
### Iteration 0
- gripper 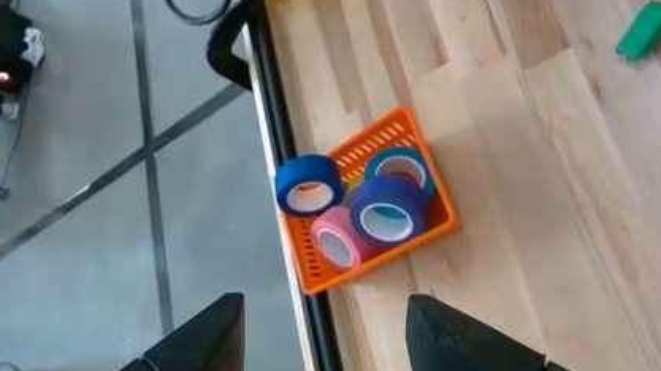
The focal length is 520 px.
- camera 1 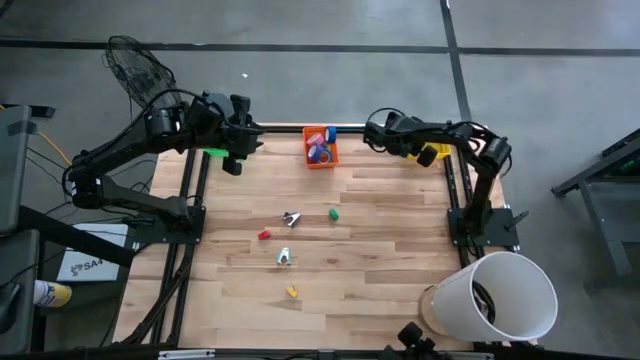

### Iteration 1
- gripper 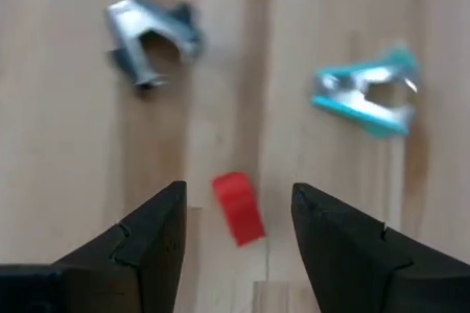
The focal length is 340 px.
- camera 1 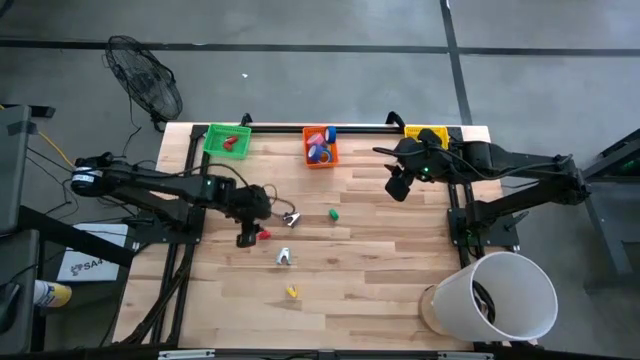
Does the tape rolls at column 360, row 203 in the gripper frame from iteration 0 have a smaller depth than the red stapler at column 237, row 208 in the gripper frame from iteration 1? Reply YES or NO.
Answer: NO
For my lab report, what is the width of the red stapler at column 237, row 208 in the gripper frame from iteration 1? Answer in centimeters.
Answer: 1.9 cm
